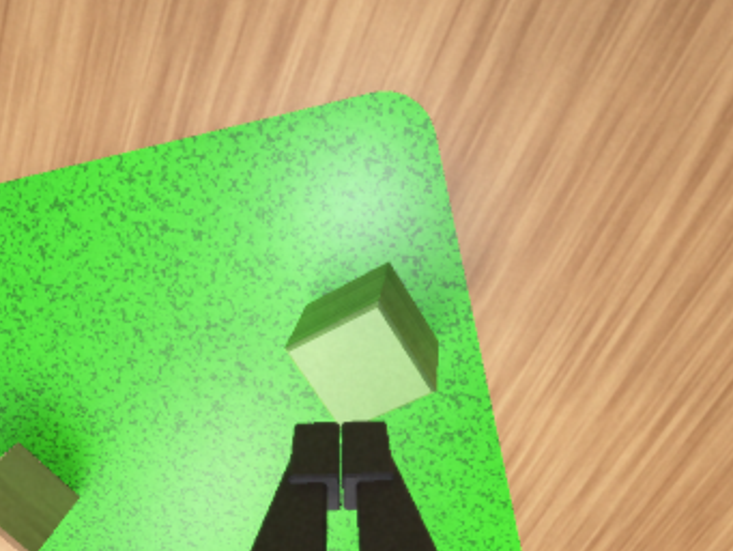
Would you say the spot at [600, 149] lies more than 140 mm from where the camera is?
yes
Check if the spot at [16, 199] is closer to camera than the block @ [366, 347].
no
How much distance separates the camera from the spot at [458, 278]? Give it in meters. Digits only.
0.203
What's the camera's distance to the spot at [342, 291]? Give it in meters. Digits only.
0.201
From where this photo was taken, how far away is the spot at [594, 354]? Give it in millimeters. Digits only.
208
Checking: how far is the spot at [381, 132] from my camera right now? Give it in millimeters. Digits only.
188
